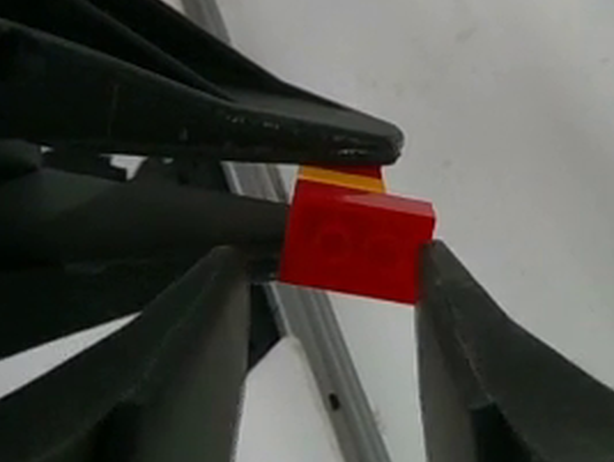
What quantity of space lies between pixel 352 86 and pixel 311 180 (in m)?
0.36

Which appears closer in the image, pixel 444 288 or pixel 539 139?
pixel 444 288

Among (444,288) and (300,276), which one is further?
(300,276)

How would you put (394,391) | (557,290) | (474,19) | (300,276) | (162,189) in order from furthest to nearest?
(394,391)
(474,19)
(557,290)
(162,189)
(300,276)

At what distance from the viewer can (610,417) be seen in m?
0.08

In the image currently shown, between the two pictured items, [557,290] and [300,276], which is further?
[557,290]

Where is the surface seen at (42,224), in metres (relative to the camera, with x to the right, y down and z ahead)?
(-0.049, -0.002, 0.174)

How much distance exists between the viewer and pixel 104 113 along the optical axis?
0.490ft

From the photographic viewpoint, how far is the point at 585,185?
0.39 meters

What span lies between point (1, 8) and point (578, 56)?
11.26 inches

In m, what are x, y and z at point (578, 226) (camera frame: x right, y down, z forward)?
(0.117, -0.002, 0.388)

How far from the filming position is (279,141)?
0.17 meters

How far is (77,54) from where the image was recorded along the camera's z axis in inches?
5.64

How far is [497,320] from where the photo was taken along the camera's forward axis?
10.6 centimetres

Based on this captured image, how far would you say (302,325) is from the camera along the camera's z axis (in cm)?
53.5

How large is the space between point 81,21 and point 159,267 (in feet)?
0.16

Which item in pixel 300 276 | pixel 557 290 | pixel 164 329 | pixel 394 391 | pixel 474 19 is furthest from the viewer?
pixel 394 391

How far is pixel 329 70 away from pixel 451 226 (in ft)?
0.45

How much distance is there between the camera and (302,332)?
53.5cm

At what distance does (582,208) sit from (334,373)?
0.19 m

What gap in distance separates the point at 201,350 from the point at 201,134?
5.2 centimetres

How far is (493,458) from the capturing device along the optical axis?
0.07m

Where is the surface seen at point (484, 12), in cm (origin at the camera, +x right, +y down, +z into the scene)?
(8.7, -10.7, 43.5)
